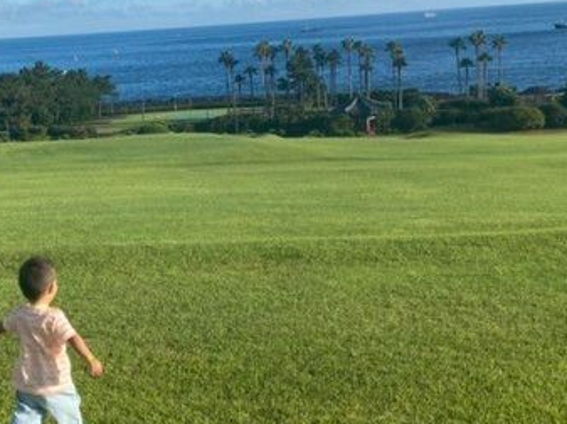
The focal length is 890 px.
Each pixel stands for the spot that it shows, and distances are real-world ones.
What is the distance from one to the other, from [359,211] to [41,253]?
5.69m

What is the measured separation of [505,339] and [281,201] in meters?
8.63

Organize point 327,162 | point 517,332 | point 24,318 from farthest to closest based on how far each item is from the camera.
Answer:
point 327,162
point 517,332
point 24,318

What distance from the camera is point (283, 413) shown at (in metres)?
5.72

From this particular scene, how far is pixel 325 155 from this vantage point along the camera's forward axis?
25973mm

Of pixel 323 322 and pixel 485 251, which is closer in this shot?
pixel 323 322

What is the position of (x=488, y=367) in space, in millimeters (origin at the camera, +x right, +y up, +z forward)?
(1408, -1068, 6547)

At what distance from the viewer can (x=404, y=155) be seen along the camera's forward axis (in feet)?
82.4

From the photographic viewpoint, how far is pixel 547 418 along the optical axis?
18.8ft

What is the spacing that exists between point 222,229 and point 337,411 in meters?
6.67

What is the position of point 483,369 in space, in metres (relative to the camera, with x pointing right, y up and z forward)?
(1.37, -1.07, 6.51)

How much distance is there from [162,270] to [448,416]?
437cm

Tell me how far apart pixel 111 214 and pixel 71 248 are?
12.8 feet

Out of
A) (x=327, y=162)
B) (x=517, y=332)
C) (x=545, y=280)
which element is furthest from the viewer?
(x=327, y=162)

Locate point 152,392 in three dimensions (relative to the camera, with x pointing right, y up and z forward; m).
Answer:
(-0.88, -1.19, 5.95)

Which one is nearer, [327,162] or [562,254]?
[562,254]

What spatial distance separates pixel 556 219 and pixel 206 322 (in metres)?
6.69

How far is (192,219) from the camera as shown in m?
13.3

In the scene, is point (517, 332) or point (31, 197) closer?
point (517, 332)

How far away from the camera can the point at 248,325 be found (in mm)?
7516

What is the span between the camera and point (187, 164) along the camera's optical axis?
24861 mm

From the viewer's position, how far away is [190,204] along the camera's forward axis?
15.3 meters

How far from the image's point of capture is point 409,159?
78.8 ft
